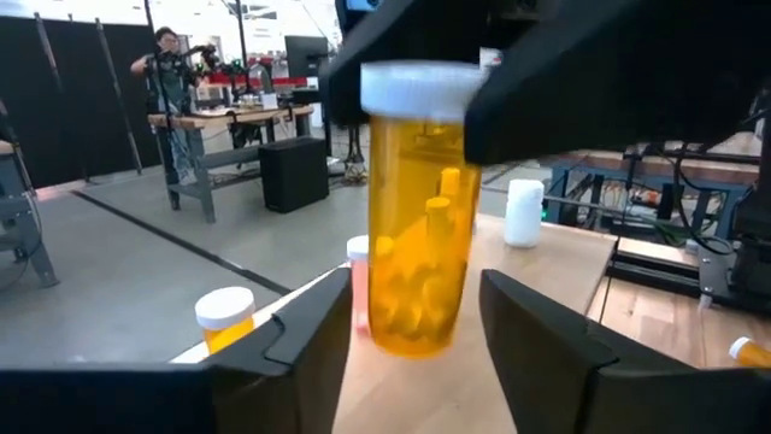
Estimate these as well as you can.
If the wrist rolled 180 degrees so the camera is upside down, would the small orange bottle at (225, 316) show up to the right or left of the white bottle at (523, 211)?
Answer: Right
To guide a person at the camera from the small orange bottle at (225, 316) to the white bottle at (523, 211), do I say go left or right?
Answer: Right
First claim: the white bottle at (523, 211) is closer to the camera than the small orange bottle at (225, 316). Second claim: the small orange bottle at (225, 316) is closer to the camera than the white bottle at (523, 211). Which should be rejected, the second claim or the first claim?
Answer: The first claim
